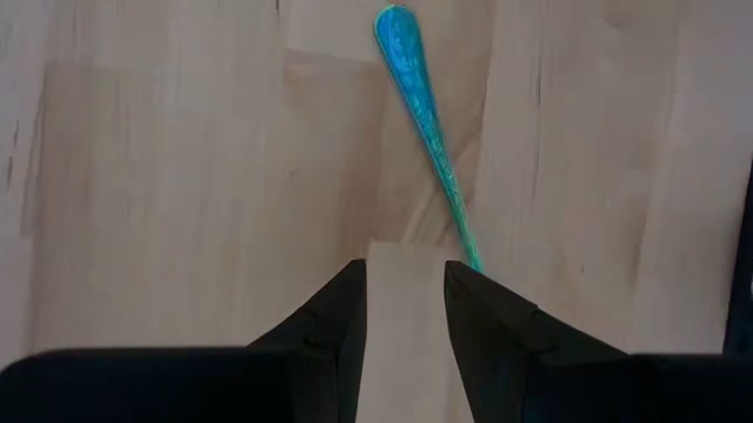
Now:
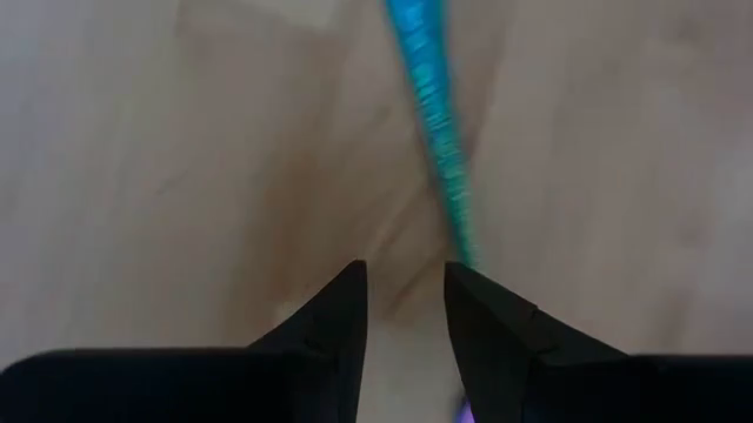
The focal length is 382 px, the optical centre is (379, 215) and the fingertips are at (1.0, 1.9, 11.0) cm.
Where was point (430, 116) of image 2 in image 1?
[424, 127]
